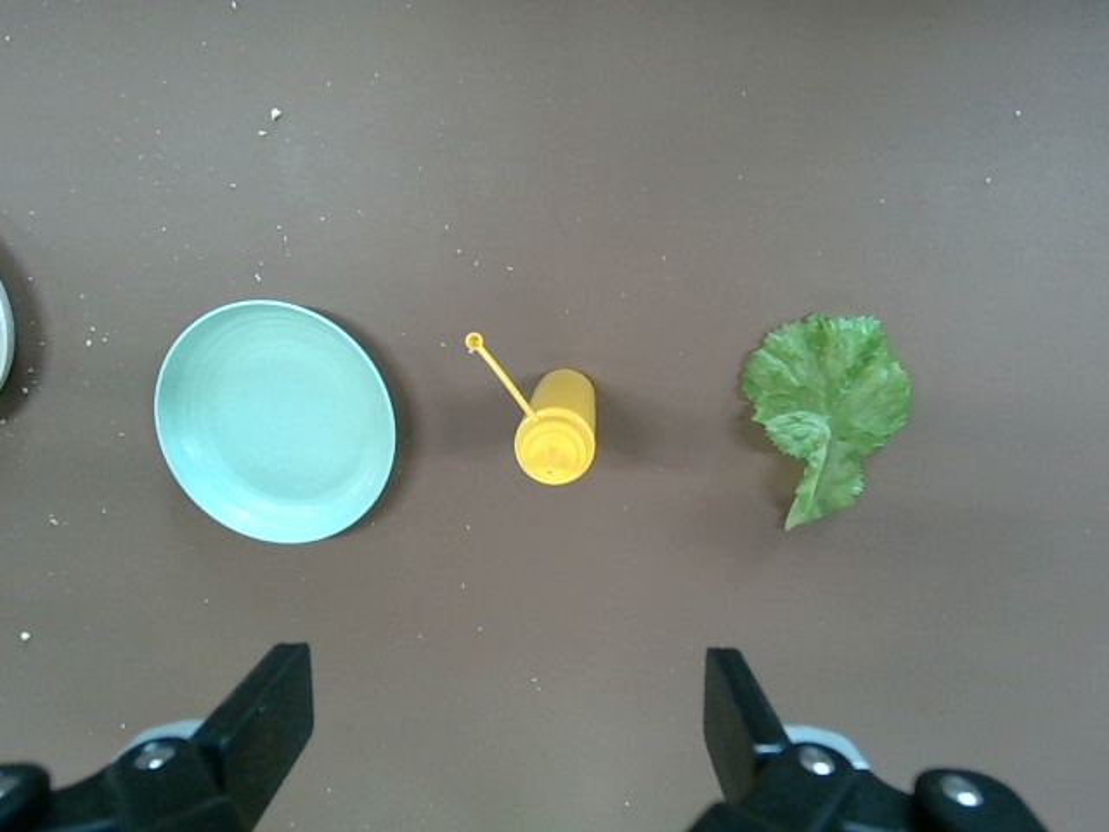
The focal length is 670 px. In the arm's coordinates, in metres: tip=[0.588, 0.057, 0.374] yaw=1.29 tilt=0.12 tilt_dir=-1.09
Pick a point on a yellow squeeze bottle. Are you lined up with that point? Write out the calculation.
Yellow squeeze bottle: pixel (555, 429)
Where the gripper would land: (571, 443)
Gap right in the image ≈ -0.010 m
Gap up in the image ≈ 0.009 m
Image right, in the arm's axes = (cos(yaw), sin(yaw)) = (cos(1.29), sin(1.29)) = (0.277, 0.961)
Image up, in the arm's axes = (-sin(yaw), cos(yaw)) = (-0.961, 0.277)
Move = gap right × image right + gap up × image up = -0.010 × (0.277, 0.961) + 0.009 × (-0.961, 0.277) = (-0.011, -0.007) m
Target = tip + move = (0.588, 0.057) + (-0.011, -0.007) = (0.577, 0.050) m
Distance to move = √((-0.011)² + (-0.007)²) = 0.013 m
Lined up (within 0.02 m)? 0.013 < 0.02, so yes
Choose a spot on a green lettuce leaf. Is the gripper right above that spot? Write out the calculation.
Green lettuce leaf: pixel (830, 408)
Where the gripper would land: (571, 443)
Gap right in the image ≈ 0.189 m
Gap up in the image ≈ -0.004 m
Image right, in the arm's axes = (cos(yaw), sin(yaw)) = (cos(1.29), sin(1.29)) = (0.277, 0.961)
Image up, in the arm's axes = (-sin(yaw), cos(yaw)) = (-0.961, 0.277)
Move = gap right × image right + gap up × image up = 0.189 × (0.277, 0.961) + (-0.004) × (-0.961, 0.277) = (0.056, 0.181) m
Target = tip + move = (0.588, 0.057) + (0.056, 0.181) = (0.644, 0.238) m
Distance to move = √(0.056² + 0.181²) = 0.189 m
Lined up (within 0.02 m)? 0.189 ≥ 0.02, so no
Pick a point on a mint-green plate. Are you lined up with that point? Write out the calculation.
Mint-green plate: pixel (274, 422)
Where the gripper would land: (571, 443)
Gap right in the image ≈ -0.253 m
Gap up in the image ≈ -0.019 m (measured parallel to the ground, though from here the point appears above the landing spot)
Image right, in the arm's axes = (cos(yaw), sin(yaw)) = (cos(1.29), sin(1.29)) = (0.277, 0.961)
Image up, in the arm's axes = (-sin(yaw), cos(yaw)) = (-0.961, 0.277)
Move = gap right × image right + gap up × image up = -0.253 × (0.277, 0.961) + (-0.019) × (-0.961, 0.277) = (-0.052, -0.248) m
Target = tip + move = (0.588, 0.057) + (-0.052, -0.248) = (0.536, -0.191) m
Distance to move = √((-0.052)² + (-0.248)²) = 0.253 m
Lined up (within 0.02 m)? 0.253 ≥ 0.02, so no
